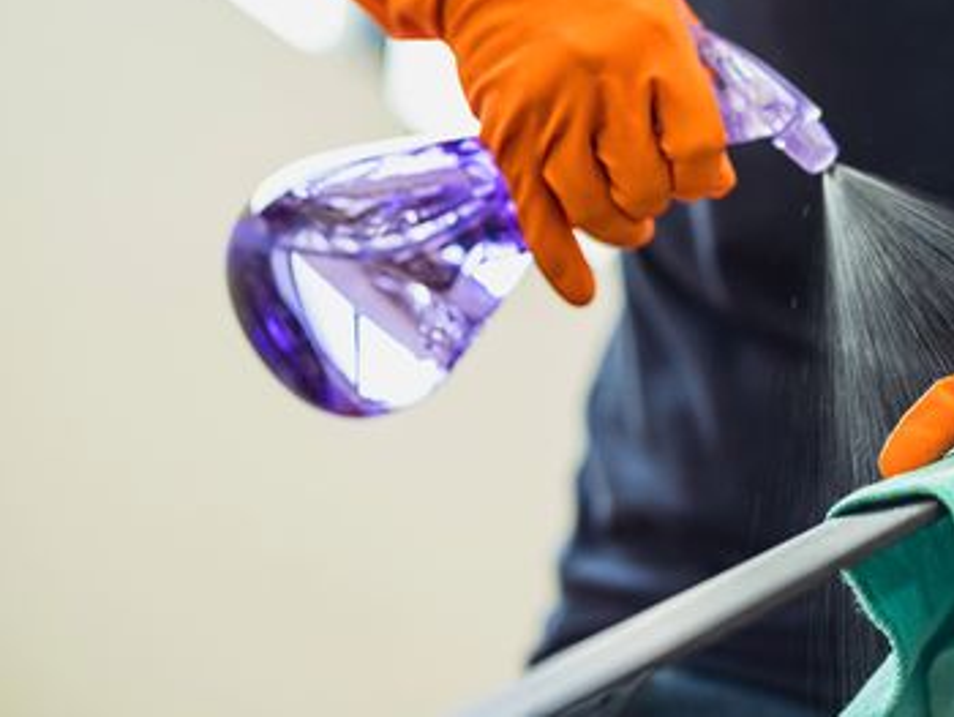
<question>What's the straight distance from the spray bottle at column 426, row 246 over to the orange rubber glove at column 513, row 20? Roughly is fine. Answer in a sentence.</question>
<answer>My estimate is 4 inches.</answer>
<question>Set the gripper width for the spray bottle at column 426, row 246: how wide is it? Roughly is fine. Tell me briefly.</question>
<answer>4 inches or so.</answer>
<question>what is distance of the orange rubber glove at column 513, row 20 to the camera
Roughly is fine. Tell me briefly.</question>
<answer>About 43 inches from the camera.</answer>
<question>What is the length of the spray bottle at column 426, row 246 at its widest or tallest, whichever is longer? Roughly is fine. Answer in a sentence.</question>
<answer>It's about 10 inches long.</answer>
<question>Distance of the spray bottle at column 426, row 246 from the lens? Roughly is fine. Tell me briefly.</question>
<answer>45 inches or so.</answer>
